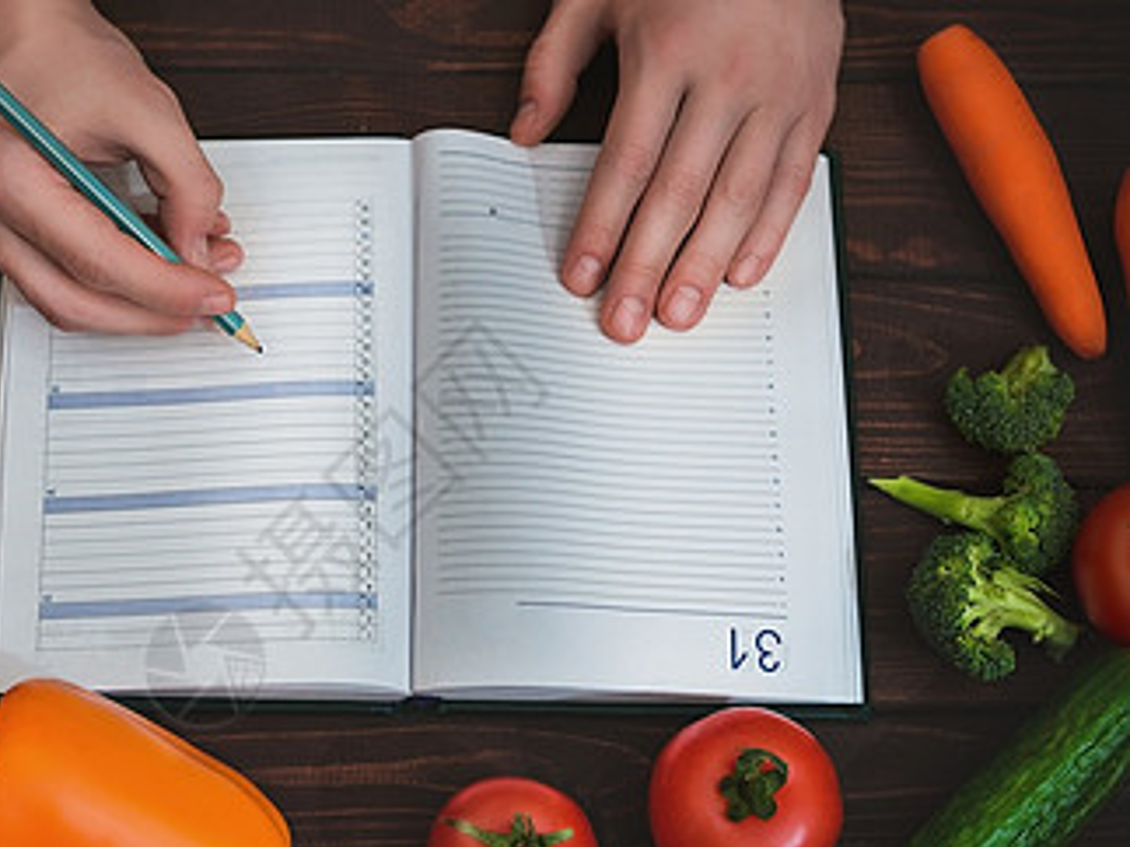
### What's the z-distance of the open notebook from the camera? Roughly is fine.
Roughly 30in.

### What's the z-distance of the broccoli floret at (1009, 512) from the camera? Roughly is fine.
Roughly 30in.

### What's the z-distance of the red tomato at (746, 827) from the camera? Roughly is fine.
Roughly 28in.

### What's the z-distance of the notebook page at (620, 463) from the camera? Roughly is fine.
Roughly 30in.

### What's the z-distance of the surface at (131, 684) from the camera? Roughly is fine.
Roughly 30in.

